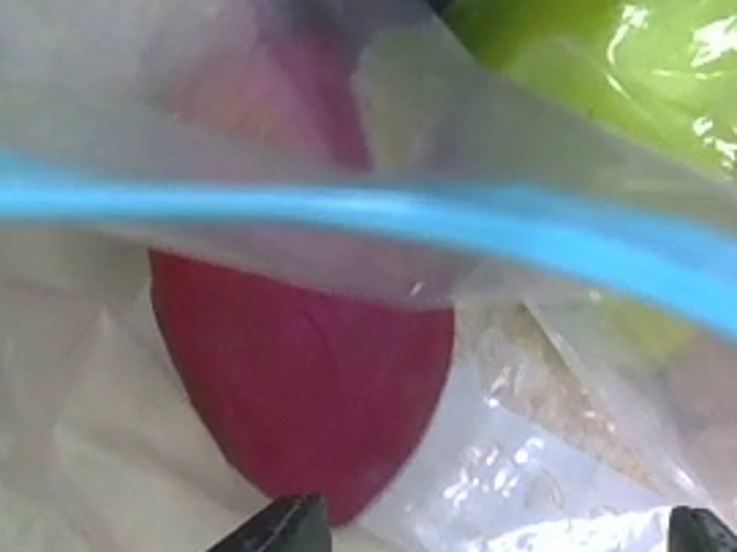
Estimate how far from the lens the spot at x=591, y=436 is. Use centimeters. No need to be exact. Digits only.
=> 24
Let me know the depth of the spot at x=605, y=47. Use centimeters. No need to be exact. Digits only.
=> 20
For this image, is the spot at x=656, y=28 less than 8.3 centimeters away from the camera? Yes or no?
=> No.
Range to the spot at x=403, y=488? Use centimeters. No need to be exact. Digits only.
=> 23
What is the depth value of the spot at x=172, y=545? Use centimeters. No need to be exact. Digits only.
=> 22
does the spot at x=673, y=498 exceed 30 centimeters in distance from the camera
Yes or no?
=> No.
